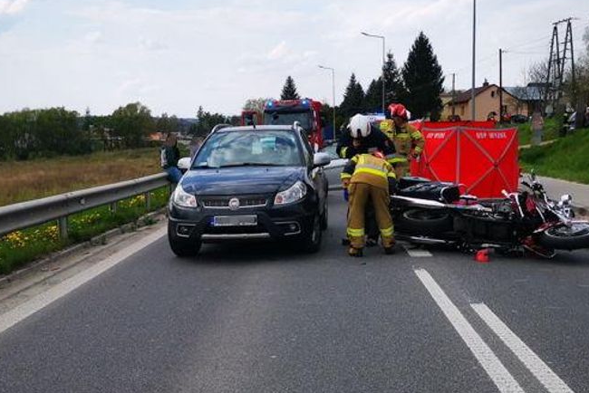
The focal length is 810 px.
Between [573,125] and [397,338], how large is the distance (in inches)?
1440

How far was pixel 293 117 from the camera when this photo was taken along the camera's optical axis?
84.8 ft

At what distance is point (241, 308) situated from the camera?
710cm

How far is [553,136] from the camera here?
45078 millimetres

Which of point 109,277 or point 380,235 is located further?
point 380,235

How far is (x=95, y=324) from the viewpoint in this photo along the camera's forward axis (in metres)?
6.56

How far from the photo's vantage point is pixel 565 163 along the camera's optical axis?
30.9m

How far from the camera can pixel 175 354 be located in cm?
556

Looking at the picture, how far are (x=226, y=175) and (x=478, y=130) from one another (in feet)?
23.0

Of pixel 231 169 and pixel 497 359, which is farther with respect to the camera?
pixel 231 169

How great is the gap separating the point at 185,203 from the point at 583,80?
69.2m

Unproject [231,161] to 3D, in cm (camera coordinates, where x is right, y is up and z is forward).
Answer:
(-85, 47, 1112)

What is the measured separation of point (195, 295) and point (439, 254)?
12.4 feet

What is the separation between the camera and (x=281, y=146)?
37.5 ft

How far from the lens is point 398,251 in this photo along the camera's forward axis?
1055cm

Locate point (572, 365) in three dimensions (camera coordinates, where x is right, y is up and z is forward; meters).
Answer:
(1.77, -1.07, 5.11)

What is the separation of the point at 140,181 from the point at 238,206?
740 centimetres

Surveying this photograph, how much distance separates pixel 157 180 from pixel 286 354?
1295cm

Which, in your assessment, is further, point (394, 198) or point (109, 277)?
point (394, 198)

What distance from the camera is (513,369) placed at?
5.03m

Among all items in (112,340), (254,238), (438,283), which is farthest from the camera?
(254,238)

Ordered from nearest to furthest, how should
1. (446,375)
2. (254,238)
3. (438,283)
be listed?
(446,375) → (438,283) → (254,238)

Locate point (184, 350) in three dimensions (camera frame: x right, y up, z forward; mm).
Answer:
(-763, -1073, 5660)
